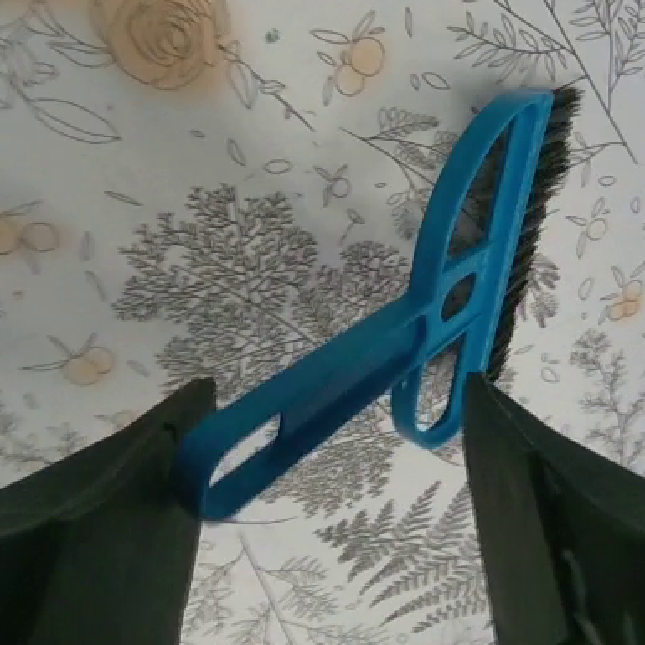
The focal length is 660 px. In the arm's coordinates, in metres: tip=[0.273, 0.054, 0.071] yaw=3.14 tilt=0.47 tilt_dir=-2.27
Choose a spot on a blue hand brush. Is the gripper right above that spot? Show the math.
Blue hand brush: at (424, 319)
Where the gripper would land: (339, 393)
Gap right in the picture ≈ 0.029 m
Gap up in the picture ≈ 0.004 m
Picture right, in the arm's axes = (cos(yaw), sin(yaw)) = (cos(3.14), sin(3.14)) = (-1.000, 0.002)
Picture up, in the arm's axes = (-sin(yaw), cos(yaw)) = (-0.002, -1.000)
Move = gap right × picture right + gap up × picture up = 0.029 × (-1.000, 0.002) + 0.004 × (-0.002, -1.000) = (-0.029, -0.004) m
Target = tip + move = (0.273, 0.054) + (-0.029, -0.004) = (0.244, 0.050) m
Distance to move = √((-0.029)² + (-0.004)²) = 0.029 m
Lined up (within 0.02 m)? 0.029 ≥ 0.02, so no
